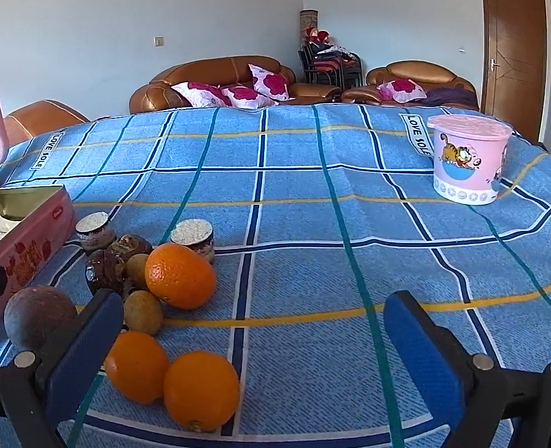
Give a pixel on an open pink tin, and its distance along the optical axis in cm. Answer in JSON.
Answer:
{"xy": [7, 248], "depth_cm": 18.4}

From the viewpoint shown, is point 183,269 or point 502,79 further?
point 502,79

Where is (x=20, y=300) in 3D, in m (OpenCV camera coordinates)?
(-0.147, 0.048, 0.136)

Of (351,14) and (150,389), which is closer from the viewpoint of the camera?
(150,389)

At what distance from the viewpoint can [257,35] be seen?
10.901ft

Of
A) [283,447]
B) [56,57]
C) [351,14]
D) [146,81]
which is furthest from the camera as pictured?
[351,14]

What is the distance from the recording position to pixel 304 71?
12.933 feet

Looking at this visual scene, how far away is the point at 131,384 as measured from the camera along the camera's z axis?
0.413 feet

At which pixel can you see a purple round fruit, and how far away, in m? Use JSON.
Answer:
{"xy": [39, 318], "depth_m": 0.136}

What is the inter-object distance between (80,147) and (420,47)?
13.591ft

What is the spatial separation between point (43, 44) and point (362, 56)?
3.75 metres

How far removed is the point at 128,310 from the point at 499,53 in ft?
14.45

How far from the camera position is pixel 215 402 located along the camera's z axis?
0.390ft

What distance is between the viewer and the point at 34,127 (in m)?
0.98

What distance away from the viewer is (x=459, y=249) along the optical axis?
24.0cm

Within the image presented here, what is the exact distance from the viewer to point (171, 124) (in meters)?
0.46

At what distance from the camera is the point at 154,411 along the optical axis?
13.2 centimetres

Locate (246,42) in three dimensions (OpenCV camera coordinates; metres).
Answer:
(-0.312, -2.097, 3.229)

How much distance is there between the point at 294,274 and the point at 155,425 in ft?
0.45

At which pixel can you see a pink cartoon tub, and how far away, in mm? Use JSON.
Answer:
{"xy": [467, 164], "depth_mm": 285}
